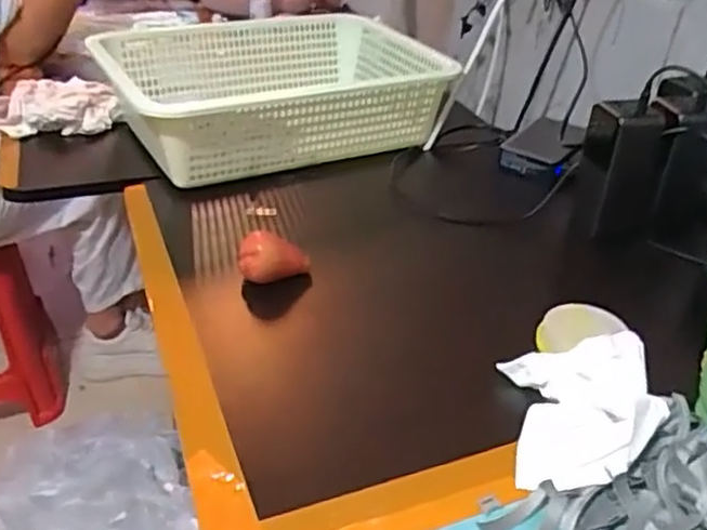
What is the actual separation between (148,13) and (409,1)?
1.518ft

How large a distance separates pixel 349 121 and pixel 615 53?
12.92 inches

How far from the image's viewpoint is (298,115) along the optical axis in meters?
0.745

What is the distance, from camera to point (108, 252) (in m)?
1.377

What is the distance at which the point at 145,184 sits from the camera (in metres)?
0.747

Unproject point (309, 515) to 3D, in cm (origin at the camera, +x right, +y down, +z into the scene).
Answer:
(-2.6, 15.0, 42.4)

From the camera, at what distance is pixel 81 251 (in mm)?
1341

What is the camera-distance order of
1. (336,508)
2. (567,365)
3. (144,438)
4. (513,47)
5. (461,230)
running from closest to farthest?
1. (336,508)
2. (567,365)
3. (461,230)
4. (513,47)
5. (144,438)

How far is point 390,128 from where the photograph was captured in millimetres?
810

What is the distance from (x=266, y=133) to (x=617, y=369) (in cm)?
43.8

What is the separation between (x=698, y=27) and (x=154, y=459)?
1.041 m

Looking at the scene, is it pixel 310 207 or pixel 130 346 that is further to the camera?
pixel 130 346

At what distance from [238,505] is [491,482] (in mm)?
158

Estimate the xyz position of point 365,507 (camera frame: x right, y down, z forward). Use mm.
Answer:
(7, 148, 429)

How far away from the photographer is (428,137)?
2.808ft

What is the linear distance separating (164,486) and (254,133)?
2.363ft

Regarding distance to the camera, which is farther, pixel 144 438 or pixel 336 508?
pixel 144 438

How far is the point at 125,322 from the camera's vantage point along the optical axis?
1.519 metres

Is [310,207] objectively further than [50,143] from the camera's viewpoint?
No

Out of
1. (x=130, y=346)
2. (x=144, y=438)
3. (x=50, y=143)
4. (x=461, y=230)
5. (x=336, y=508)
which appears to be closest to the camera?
(x=336, y=508)

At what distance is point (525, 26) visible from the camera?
990 mm

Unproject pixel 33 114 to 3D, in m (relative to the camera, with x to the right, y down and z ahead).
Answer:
(-0.364, -0.172, 0.816)

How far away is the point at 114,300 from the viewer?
58.93 inches
